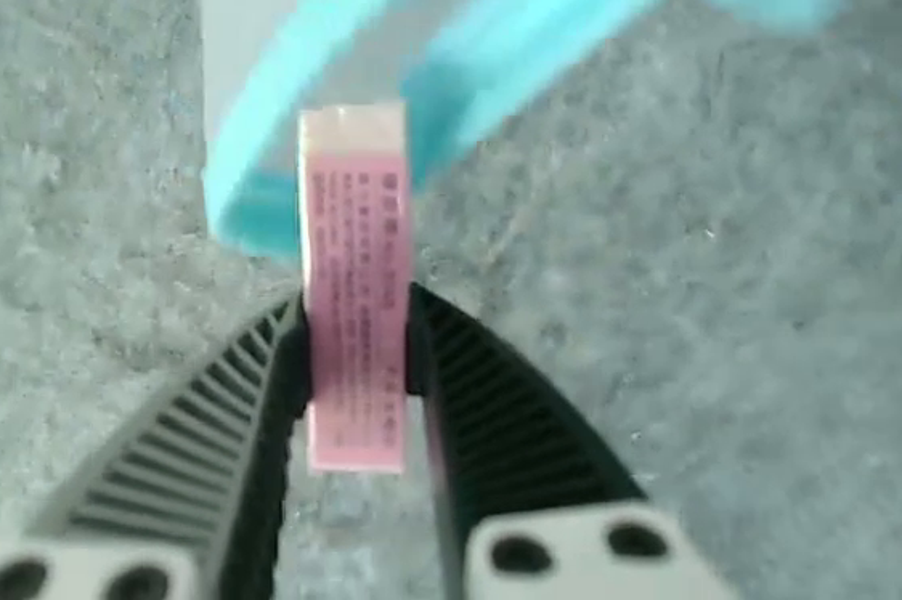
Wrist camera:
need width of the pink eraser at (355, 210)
1.7 cm
